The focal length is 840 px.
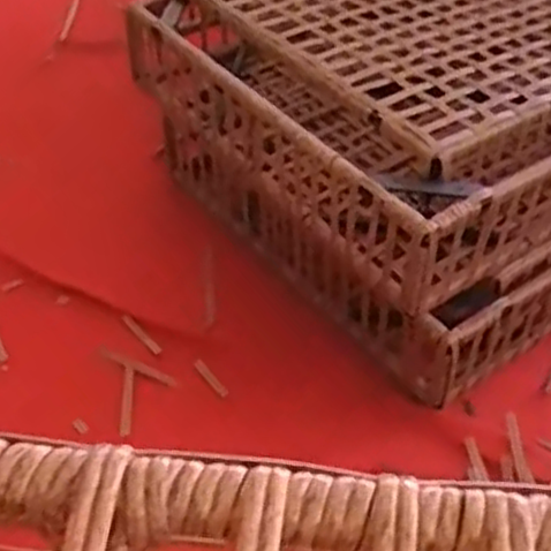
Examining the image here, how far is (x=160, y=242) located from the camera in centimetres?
156.4

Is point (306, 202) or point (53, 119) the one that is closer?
point (306, 202)

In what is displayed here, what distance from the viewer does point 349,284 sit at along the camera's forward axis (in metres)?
1.140

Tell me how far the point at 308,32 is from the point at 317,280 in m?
0.328

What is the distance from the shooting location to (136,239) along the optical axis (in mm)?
1557

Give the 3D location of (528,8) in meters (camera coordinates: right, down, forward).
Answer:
(0.354, -0.373, 1.162)

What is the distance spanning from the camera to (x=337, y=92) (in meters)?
1.005

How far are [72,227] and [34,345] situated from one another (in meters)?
0.404

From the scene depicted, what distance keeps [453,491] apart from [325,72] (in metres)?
0.824

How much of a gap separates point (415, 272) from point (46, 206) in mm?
831

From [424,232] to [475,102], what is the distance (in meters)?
0.221

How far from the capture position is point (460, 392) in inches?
41.56

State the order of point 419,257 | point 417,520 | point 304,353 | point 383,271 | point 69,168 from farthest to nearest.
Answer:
point 69,168, point 304,353, point 383,271, point 419,257, point 417,520

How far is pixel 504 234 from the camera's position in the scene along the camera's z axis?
0.965 meters

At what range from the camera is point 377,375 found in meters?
1.089

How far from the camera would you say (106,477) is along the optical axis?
0.806 ft

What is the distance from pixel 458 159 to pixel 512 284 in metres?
0.201

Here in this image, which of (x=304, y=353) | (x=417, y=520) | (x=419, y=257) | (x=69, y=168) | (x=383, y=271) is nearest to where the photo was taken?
(x=417, y=520)

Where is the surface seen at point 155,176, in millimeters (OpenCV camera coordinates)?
(-226, -185, 1585)

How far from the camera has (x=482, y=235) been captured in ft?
3.072

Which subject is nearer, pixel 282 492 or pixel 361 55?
pixel 282 492

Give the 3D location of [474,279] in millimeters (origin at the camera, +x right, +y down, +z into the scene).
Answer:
(234, 5, 981)

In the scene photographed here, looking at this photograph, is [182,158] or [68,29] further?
[68,29]
